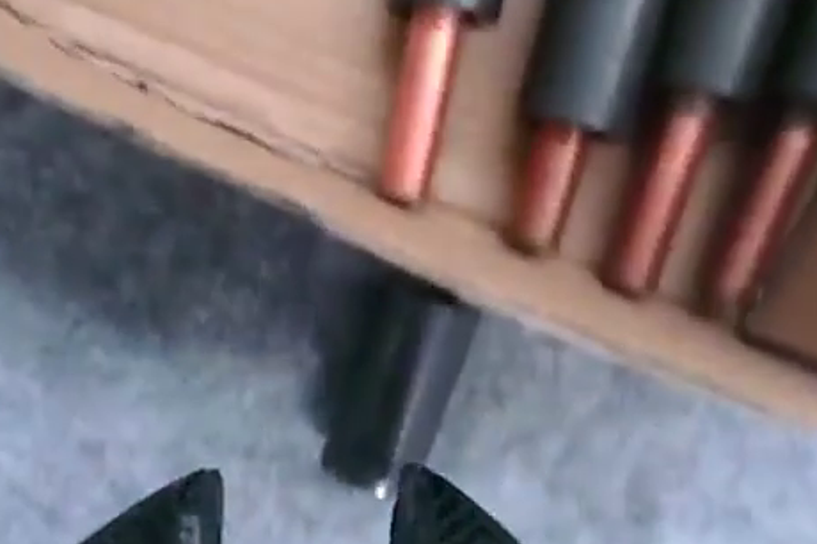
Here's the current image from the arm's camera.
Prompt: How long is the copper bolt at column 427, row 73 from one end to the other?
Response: It's about 3.2 cm long.

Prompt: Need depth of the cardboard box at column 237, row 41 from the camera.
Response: 14.0 cm from the camera.

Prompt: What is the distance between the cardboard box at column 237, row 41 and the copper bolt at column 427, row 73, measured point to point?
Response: Just about 3.4 cm.

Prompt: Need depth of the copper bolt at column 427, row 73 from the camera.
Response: Around 13.3 cm.

